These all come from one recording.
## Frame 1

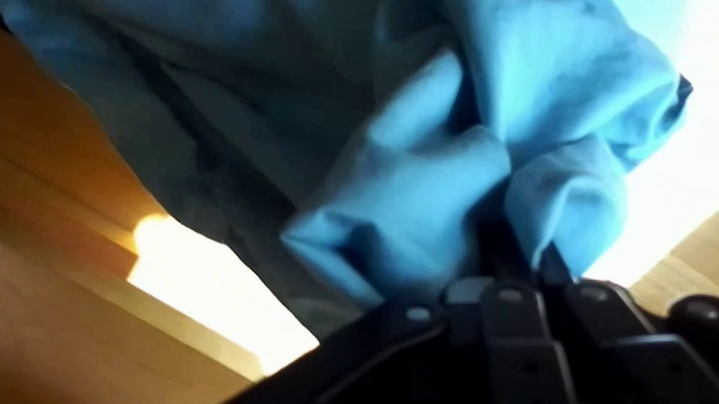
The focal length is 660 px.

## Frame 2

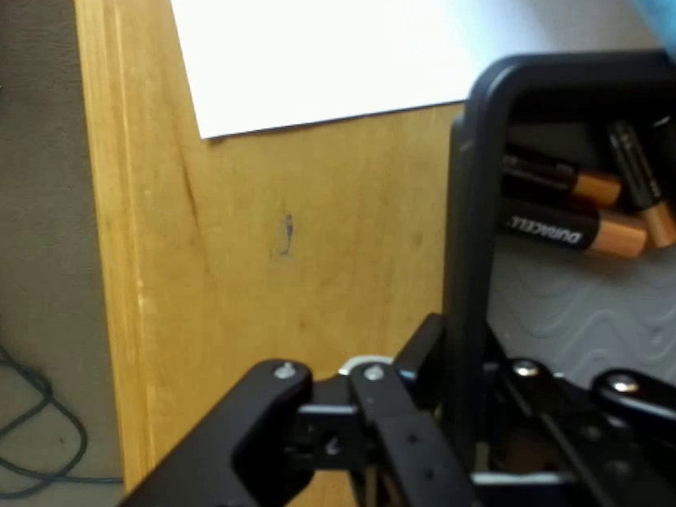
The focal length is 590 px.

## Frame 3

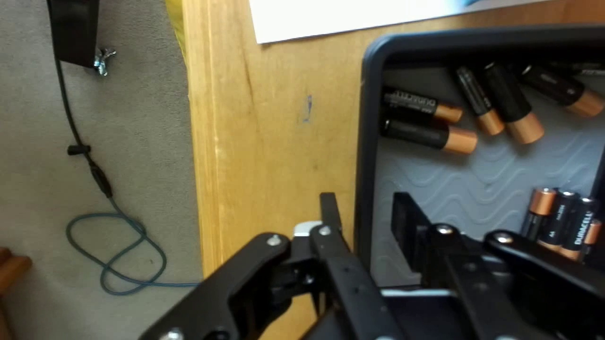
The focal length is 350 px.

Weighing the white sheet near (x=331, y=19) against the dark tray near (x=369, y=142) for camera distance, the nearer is the dark tray.
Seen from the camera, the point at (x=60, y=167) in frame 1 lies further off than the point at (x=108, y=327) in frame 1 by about 15.5 cm.
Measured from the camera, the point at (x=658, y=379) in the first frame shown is 9.3 cm away.
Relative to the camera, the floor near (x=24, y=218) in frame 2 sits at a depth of 97.4 cm.
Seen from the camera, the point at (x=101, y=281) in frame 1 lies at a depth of 33.5 cm.
